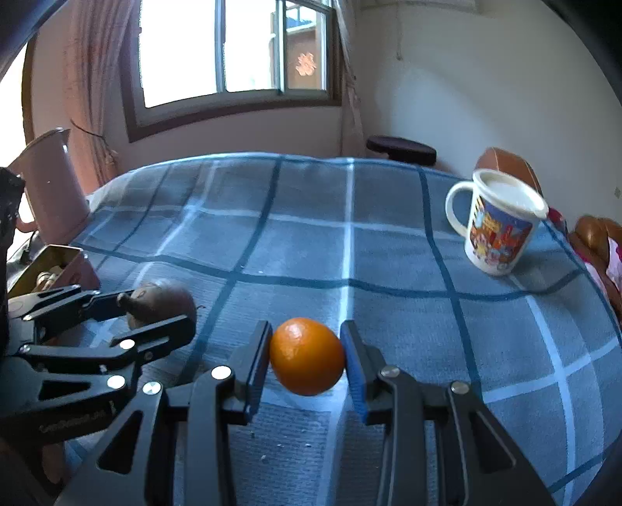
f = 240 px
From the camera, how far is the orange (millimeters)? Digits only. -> 94
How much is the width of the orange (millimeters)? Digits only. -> 33
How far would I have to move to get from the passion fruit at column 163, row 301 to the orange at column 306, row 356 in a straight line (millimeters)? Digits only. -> 90
